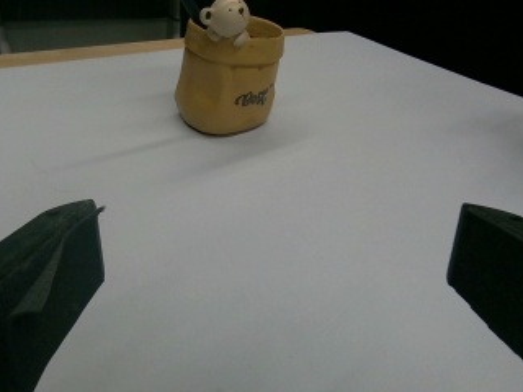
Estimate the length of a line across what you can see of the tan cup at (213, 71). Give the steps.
True span ~ 7.4 cm
Endpoints: (181, 66), (273, 82)
Span in the image = sqrt((273 - 181)**2 + (82 - 66)**2) = 93 px
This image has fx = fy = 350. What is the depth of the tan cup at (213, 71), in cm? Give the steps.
Distance from the camera = focal length * true span / span in the image = 350 * 7.4 / 93 = 27.8 cm
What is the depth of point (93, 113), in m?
0.295
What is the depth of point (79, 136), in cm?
26.5
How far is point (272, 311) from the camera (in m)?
0.171
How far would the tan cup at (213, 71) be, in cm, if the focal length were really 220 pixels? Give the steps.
Distance from the camera = focal length * true span / span in the image = 220 * 7.4 / 93 = 17.5 cm
